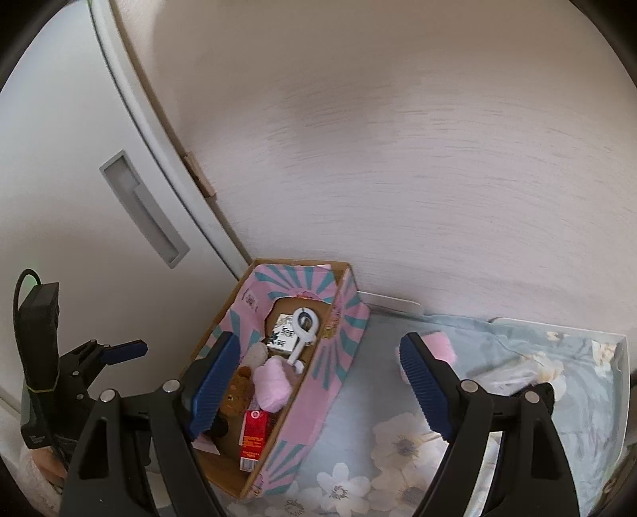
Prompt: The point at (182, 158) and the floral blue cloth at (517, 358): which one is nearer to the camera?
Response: floral blue cloth at (517, 358)

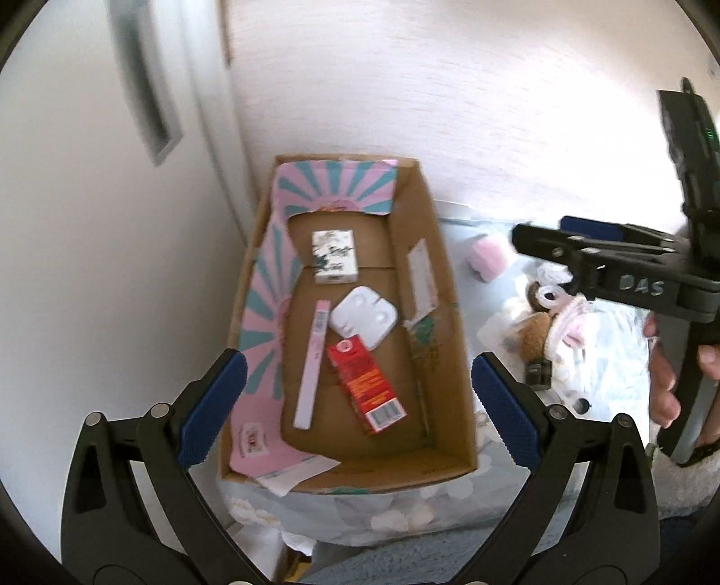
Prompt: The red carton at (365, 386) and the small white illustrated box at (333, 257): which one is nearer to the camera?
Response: red carton

